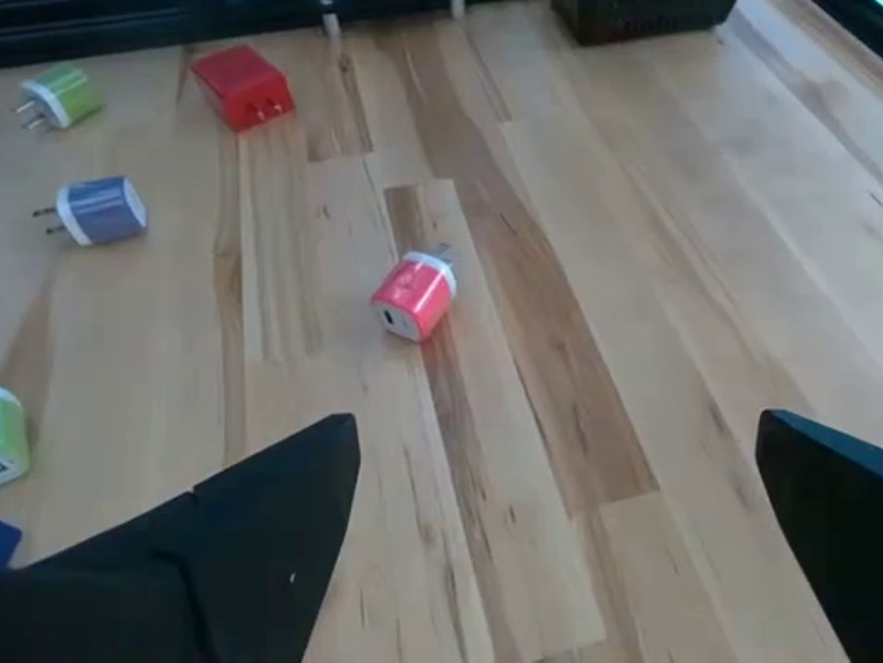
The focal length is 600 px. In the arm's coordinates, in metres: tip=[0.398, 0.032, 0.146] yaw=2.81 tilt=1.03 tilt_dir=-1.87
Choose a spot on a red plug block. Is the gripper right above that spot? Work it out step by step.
Red plug block: pixel (241, 81)
Where the gripper would land: (565, 627)
Offset right in the picture ~ -0.202 m
Offset up in the picture ~ 0.325 m
Picture right, in the arm's axes = (cos(yaw), sin(yaw)) = (cos(2.81), sin(2.81)) = (-0.946, 0.326)
Picture up, in the arm's axes = (-sin(yaw), cos(yaw)) = (-0.326, -0.946)
Move = offset right * picture right + offset up * picture up = -0.202 * (-0.946, 0.326) + 0.325 * (-0.326, -0.946) = (0.085, -0.373) m
Goal = tip + move = (0.398, 0.032) + (0.085, -0.373) = (0.483, -0.341) m
Length of the move = sqrt(0.085**2 + (-0.373)**2) = 0.383 m
Lined up (within 0.02 m)? 0.383 >= 0.02, so no
